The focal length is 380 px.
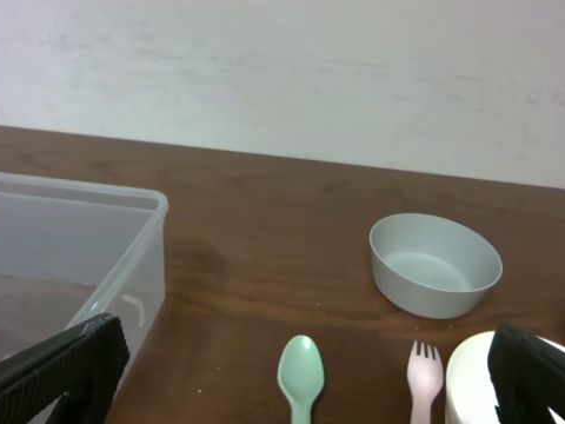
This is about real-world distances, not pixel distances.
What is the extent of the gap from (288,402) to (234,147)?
42.8cm

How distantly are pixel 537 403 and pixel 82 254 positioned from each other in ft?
1.097

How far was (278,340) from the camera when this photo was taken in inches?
12.07

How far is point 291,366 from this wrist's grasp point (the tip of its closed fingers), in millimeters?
195

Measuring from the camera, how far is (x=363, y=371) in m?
0.285

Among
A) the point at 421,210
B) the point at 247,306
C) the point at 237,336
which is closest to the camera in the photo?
the point at 237,336

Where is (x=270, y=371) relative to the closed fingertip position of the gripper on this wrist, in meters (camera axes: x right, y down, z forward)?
(-0.013, 0.083, 0.187)

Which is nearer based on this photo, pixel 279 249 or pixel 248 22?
pixel 279 249

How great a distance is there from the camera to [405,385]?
10.87 inches

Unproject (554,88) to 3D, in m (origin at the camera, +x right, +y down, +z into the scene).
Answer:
(0.375, -0.169, 0.501)

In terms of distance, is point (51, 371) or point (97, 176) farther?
point (97, 176)

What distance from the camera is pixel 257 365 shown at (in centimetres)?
28.6

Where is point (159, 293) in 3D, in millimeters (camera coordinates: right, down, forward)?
(-99, 66, 315)

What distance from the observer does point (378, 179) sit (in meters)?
0.564

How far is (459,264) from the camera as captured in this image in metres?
0.380

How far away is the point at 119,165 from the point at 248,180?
0.613 ft

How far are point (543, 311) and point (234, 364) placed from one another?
28.9cm

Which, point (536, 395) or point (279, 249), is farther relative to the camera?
point (279, 249)

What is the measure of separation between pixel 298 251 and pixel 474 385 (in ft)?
0.677

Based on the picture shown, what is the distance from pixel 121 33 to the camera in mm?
550

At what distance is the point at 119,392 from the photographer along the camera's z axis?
263mm

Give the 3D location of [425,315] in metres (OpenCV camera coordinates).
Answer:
(0.125, 0.090, 0.327)

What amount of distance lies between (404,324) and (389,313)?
0.053 ft

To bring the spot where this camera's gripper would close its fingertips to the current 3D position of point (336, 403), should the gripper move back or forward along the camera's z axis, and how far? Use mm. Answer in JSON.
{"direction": "forward", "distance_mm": 168}

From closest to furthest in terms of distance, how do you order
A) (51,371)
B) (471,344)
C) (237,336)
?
1. (51,371)
2. (471,344)
3. (237,336)

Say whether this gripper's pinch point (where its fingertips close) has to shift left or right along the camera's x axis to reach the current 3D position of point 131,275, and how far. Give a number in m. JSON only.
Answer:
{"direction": "left", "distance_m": 0.095}

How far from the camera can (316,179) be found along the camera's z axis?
55.1 cm
